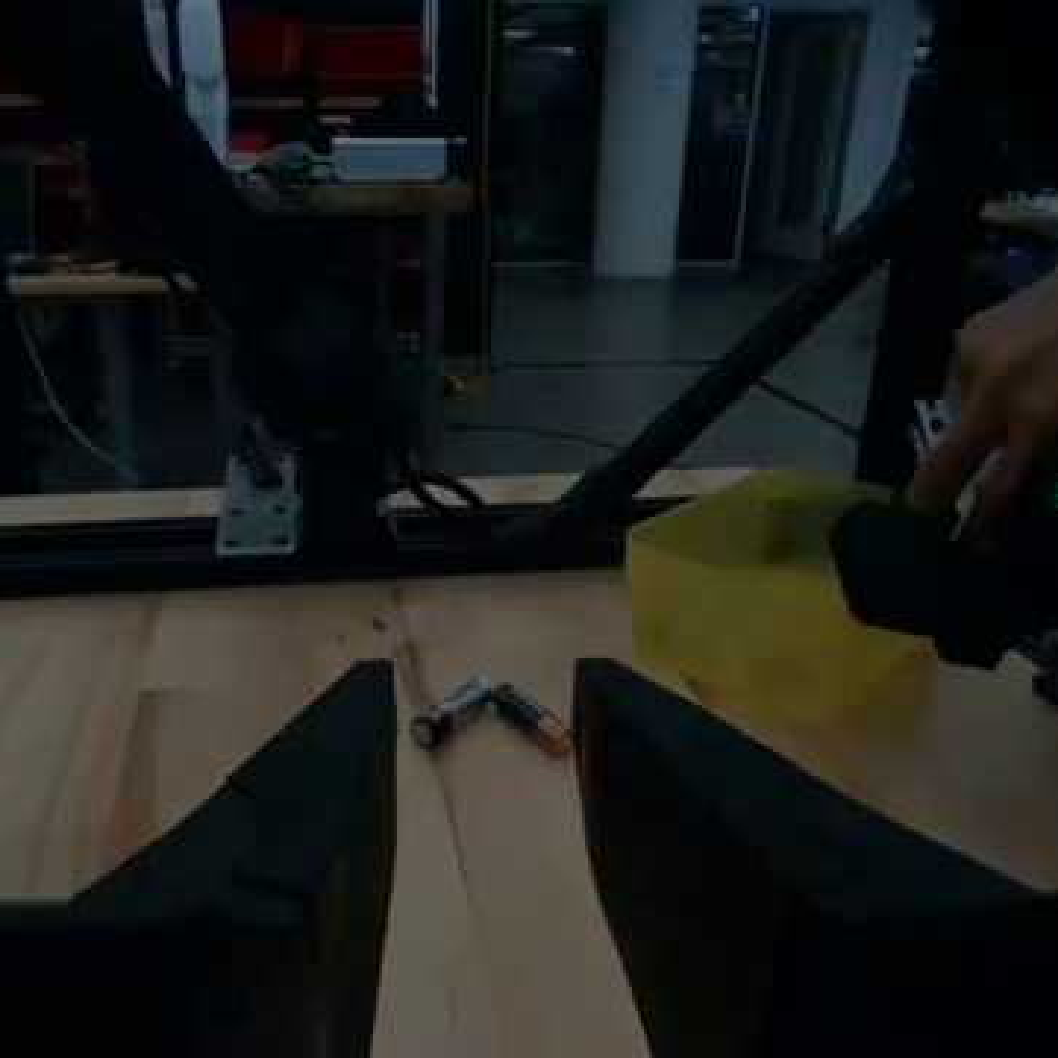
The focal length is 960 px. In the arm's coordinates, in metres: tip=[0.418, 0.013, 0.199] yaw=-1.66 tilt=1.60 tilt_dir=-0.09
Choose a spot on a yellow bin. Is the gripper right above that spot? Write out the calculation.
Yellow bin: pixel (745, 621)
Where the gripper would land: below the picture
Gap right in the picture ≈ 0.156 m
Gap up in the picture ≈ 0.329 m
Picture right, in the arm's axes = (cos(yaw), sin(yaw)) = (cos(-1.66), sin(-1.66)) = (-0.089, -0.996)
Picture up, in the arm's axes = (-sin(yaw), cos(yaw)) = (0.996, -0.089)
Move = gap right × picture right + gap up × picture up = 0.156 × (-0.089, -0.996) + 0.329 × (0.996, -0.089) = (0.314, -0.185) m
Target = tip + move = (0.418, 0.013) + (0.314, -0.185) = (0.732, -0.172) m
Distance to move = √(0.314² + (-0.185)²) = 0.364 m
Lined up (within 0.02 m)? 0.364 ≥ 0.02, so no
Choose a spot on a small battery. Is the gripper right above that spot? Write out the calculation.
Small battery: pixel (459, 706)
Where the gripper would land: below the picture
Gap right in the picture ≈ 0.016 m
Gap up in the picture ≈ 0.300 m
Picture right, in the arm's axes = (cos(yaw), sin(yaw)) = (cos(-1.66), sin(-1.66)) = (-0.089, -0.996)
Picture up, in the arm's axes = (-sin(yaw), cos(yaw)) = (0.996, -0.089)
Move = gap right × picture right + gap up × picture up = 0.016 × (-0.089, -0.996) + 0.300 × (0.996, -0.089) = (0.297, -0.043) m
Target = tip + move = (0.418, 0.013) + (0.297, -0.043) = (0.715, -0.030) m
Distance to move = √(0.297² + (-0.043)²) = 0.300 m
Lined up (within 0.02 m)? 0.300 ≥ 0.02, so no
